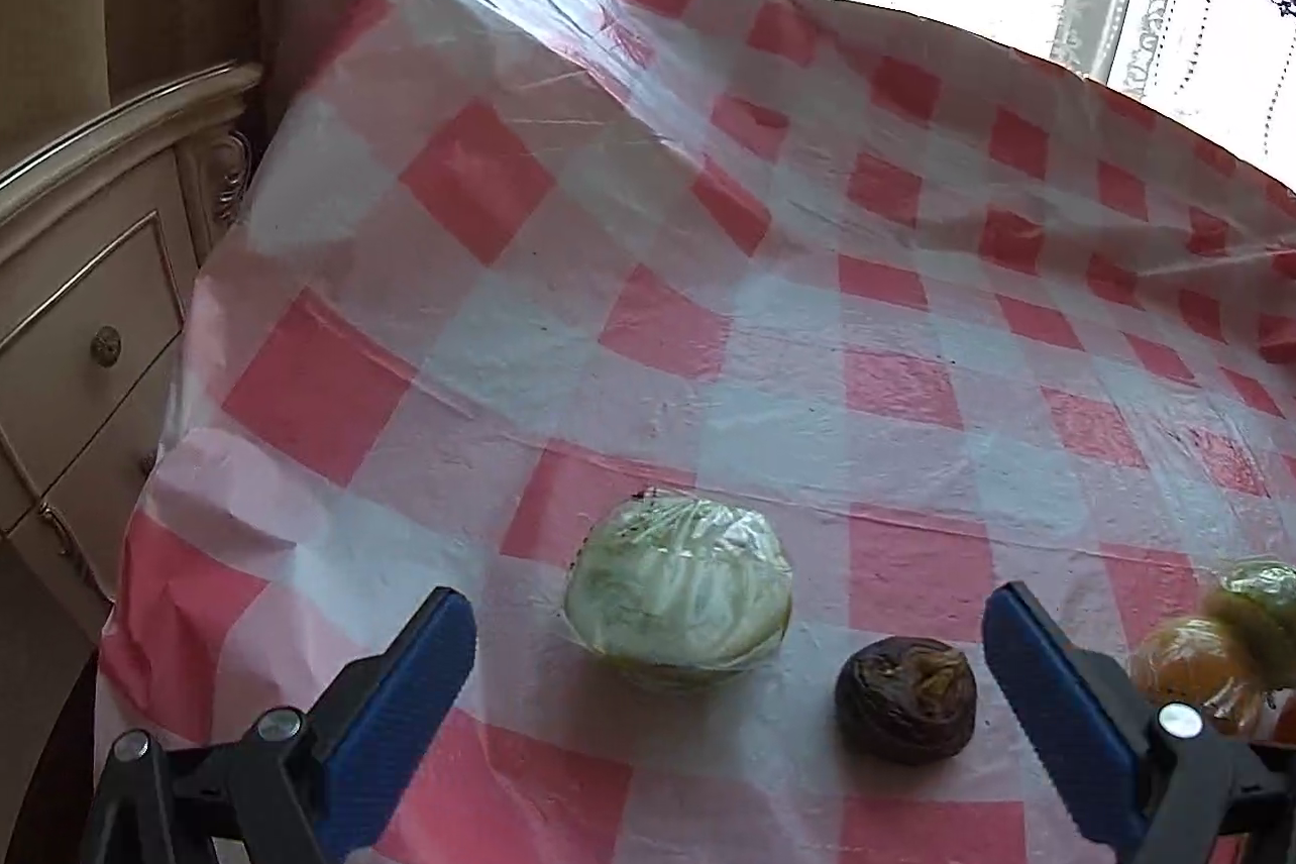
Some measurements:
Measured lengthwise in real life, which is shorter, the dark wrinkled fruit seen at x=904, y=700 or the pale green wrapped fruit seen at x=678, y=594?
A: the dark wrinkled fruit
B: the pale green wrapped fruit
A
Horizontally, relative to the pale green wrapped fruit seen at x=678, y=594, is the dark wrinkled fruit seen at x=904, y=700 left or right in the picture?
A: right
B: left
A
